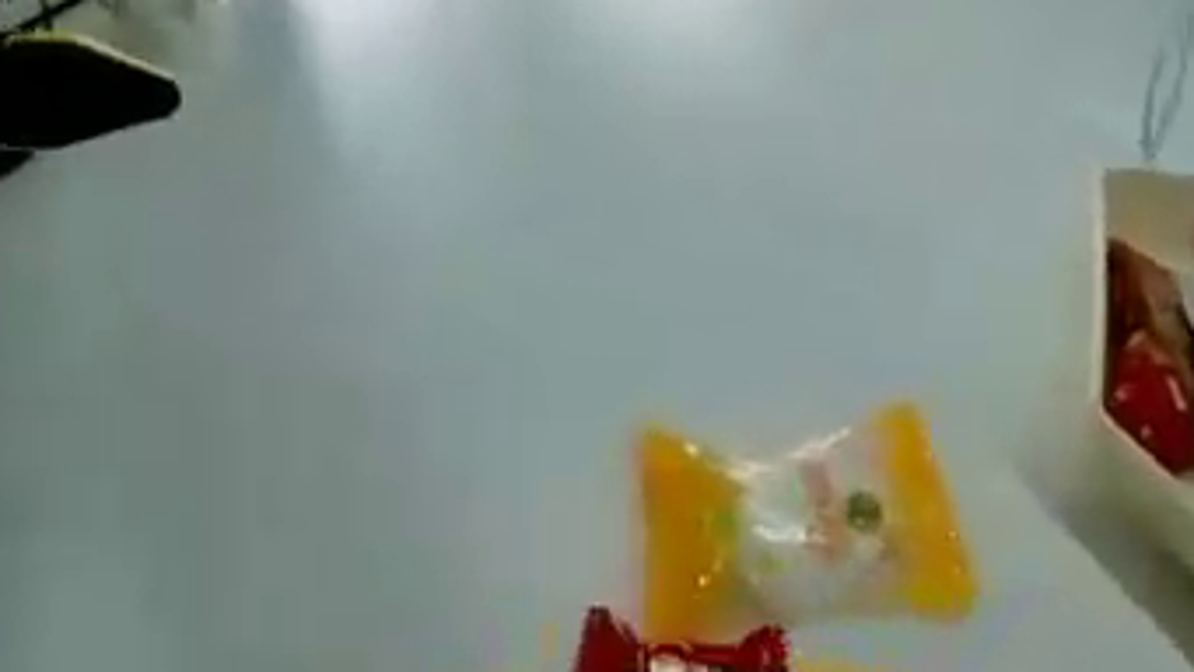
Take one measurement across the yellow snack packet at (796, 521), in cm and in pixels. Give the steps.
Actual size: about 6.9 cm
Edge pixels: (645, 534), (949, 509)
Apparent size = sqrt((949 - 645)^2 + (534 - 509)^2) = 305 px
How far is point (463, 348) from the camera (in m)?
0.206
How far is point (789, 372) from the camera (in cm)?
20.1
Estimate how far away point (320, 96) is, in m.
0.313
